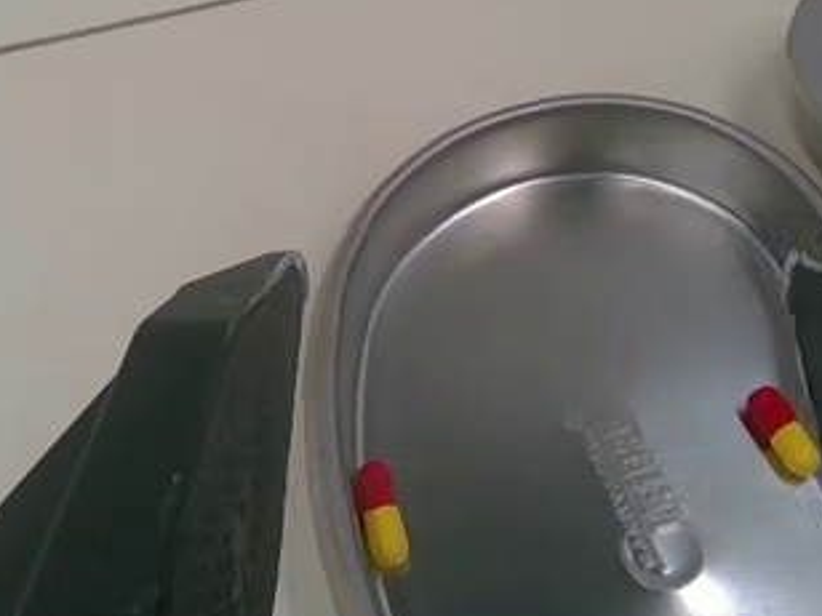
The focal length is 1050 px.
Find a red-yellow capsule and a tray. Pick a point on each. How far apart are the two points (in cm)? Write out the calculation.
Red-yellow capsule: pixel (769, 420), depth ≈ 21.0 cm
Tray: pixel (551, 313), depth ≈ 23.1 cm
Offset across the image ≈ 4.6 cm
Depth offset = 23.1 - 21.0 = 2.1 cm
Straight-line distance = √(offset across the image² + depth offset²) = √(4.6² + 2.1²) = 5.1 cm
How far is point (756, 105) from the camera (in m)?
0.275
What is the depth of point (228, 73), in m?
0.288
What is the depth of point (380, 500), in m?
0.195
